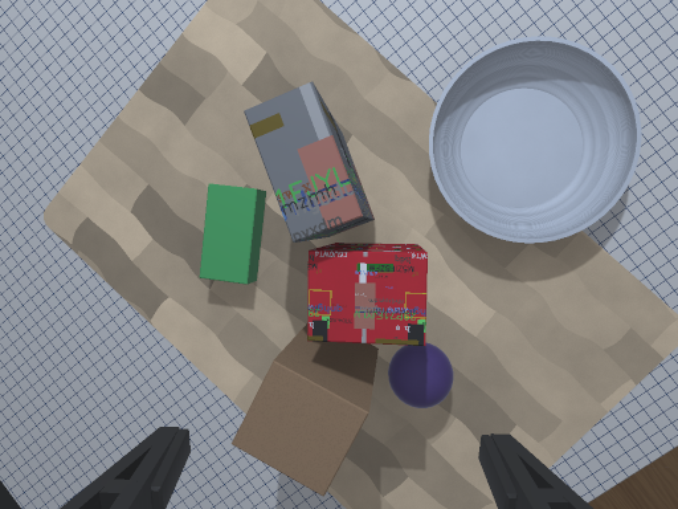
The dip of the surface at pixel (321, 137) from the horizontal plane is 0 degrees.
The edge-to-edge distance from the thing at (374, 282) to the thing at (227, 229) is 6cm.
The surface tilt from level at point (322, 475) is 0 degrees.
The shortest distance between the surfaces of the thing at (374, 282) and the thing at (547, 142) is 4cm.
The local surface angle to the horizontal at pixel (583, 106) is 36 degrees.
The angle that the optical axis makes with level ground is 82 degrees.
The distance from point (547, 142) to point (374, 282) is 20cm.
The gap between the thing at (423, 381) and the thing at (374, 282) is 2cm.
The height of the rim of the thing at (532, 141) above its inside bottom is 3cm.
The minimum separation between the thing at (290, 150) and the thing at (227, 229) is 4cm.
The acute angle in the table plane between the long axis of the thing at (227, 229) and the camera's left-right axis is 83 degrees.
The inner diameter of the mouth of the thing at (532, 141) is 14cm.
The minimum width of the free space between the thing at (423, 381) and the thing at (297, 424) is 1cm.
